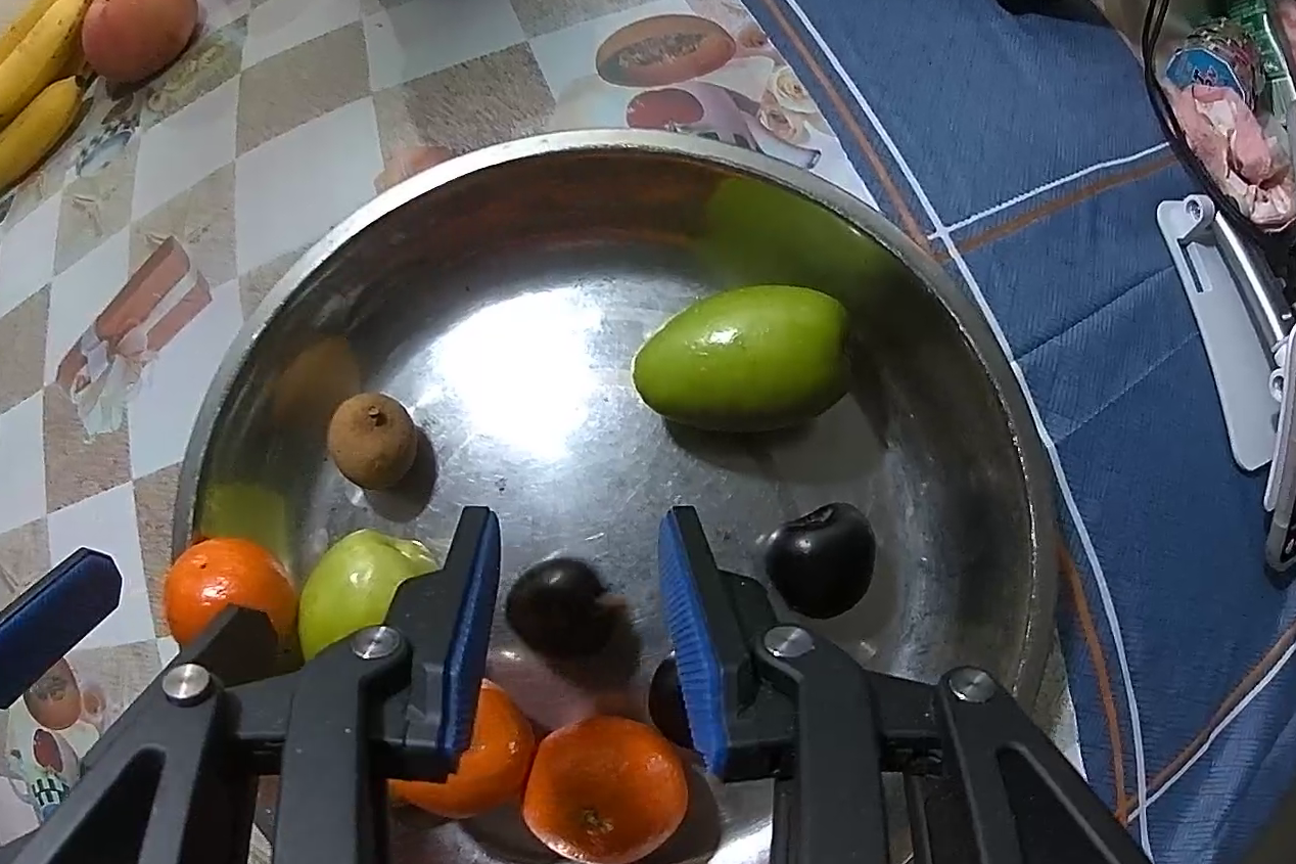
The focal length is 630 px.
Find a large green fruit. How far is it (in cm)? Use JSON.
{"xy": [741, 359], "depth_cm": 14.3}
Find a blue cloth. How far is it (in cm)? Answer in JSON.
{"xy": [883, 19], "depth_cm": 21.0}
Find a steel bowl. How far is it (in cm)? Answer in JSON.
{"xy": [976, 399], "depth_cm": 13.5}
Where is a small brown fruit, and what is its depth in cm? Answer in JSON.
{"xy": [374, 440], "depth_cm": 16.3}
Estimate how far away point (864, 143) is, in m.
0.193
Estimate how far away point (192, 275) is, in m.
0.219
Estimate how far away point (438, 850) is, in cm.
13.8
